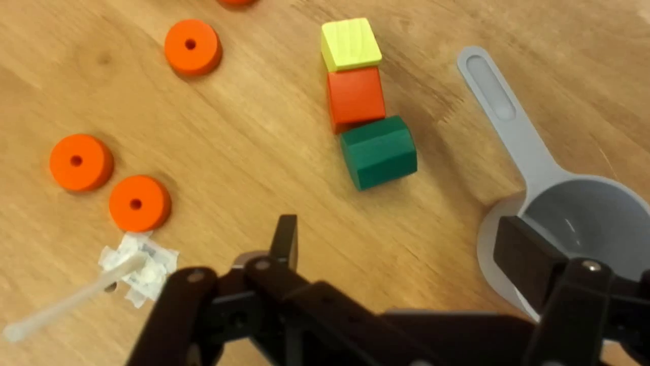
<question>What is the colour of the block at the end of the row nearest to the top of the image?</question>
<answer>That block is yellow.</answer>
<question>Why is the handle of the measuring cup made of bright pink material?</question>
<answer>The handle of the measuring cup is not pink; it is grey.</answer>
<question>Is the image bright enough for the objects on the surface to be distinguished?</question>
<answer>Yes, the scene is lit well enough for the objects on the surface to be clearly distinguished.</answer>
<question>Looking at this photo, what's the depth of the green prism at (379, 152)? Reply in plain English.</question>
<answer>From where the picture was taken, the green prism at (379, 152) is about 8.5 in away.</answer>
